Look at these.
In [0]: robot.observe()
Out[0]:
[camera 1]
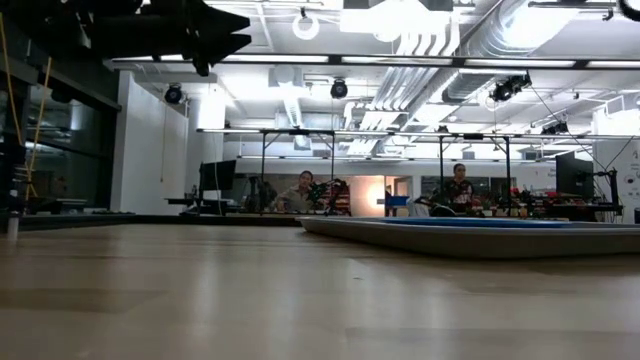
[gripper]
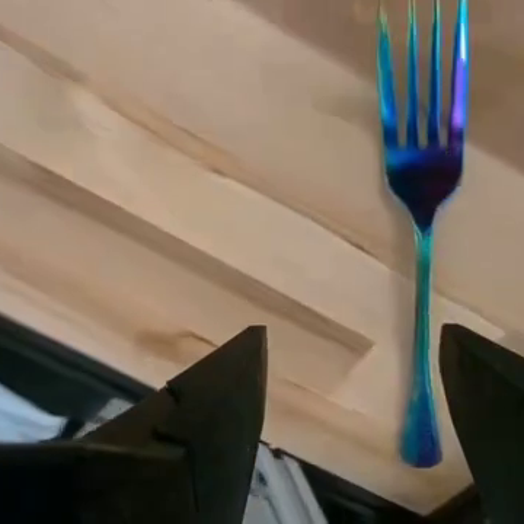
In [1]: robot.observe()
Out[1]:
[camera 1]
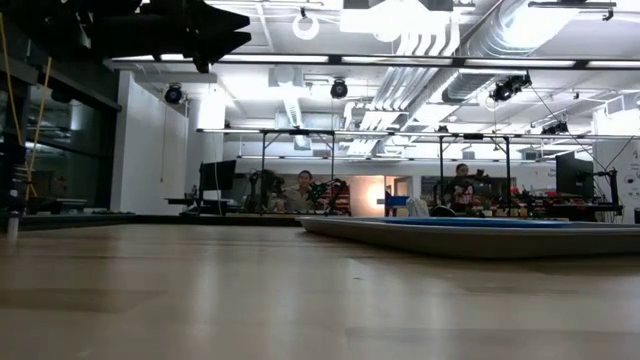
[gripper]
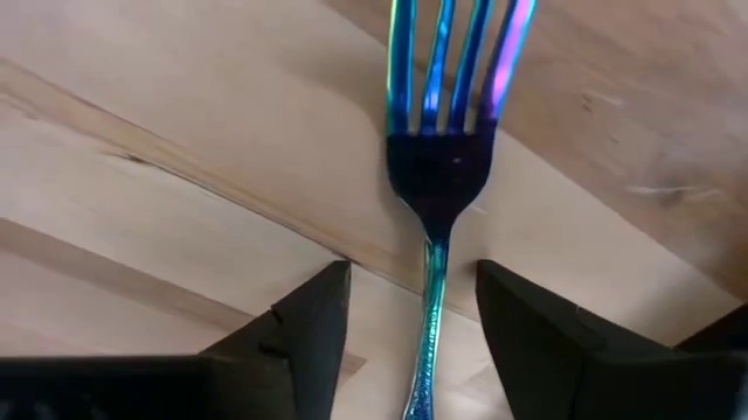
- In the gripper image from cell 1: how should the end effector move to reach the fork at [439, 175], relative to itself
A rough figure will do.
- 0 cm to the right, then 3 cm up, then 1 cm back
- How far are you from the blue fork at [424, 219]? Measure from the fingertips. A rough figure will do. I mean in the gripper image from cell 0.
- about 7 cm
